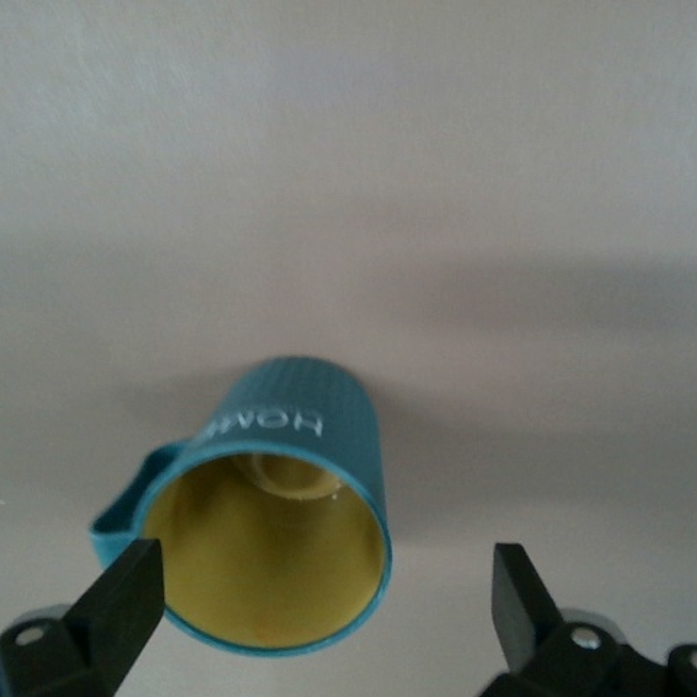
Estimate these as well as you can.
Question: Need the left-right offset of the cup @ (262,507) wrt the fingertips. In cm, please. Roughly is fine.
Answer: 4 centimetres to the left

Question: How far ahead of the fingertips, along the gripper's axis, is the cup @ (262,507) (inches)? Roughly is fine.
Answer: 4 inches

